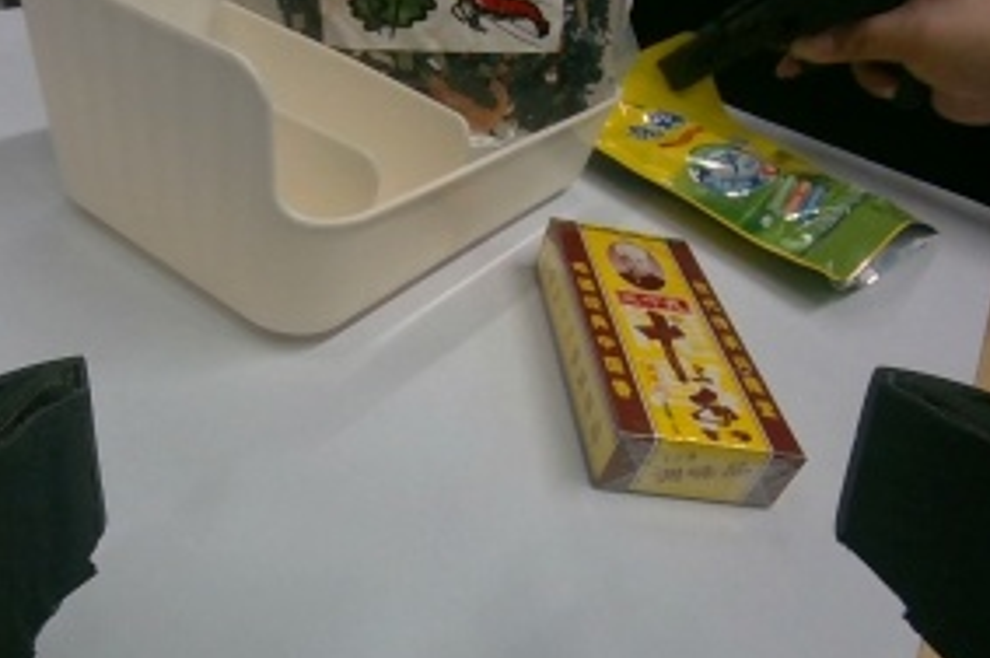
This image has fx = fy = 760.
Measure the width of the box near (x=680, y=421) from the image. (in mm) Around 62 mm.
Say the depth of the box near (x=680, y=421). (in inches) Around 8.6 in.
